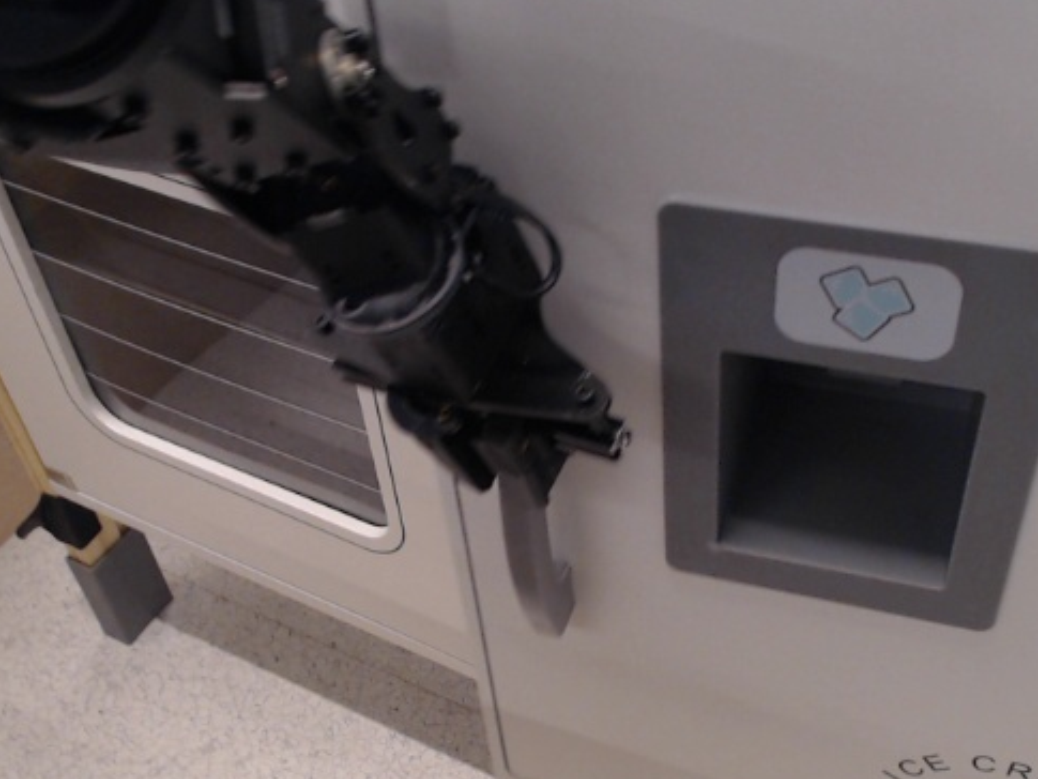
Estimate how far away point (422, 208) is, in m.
0.323
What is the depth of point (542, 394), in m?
0.364
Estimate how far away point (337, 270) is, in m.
0.325
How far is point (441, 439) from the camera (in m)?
0.412
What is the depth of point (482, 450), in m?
0.437
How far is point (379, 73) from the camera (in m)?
0.292
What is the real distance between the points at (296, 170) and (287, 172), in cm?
0.2
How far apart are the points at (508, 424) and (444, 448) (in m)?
0.042
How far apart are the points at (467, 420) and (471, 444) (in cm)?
1.0
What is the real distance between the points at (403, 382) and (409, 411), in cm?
0.9
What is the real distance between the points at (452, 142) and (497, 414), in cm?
8.3
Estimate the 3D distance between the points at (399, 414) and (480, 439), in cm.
3.9
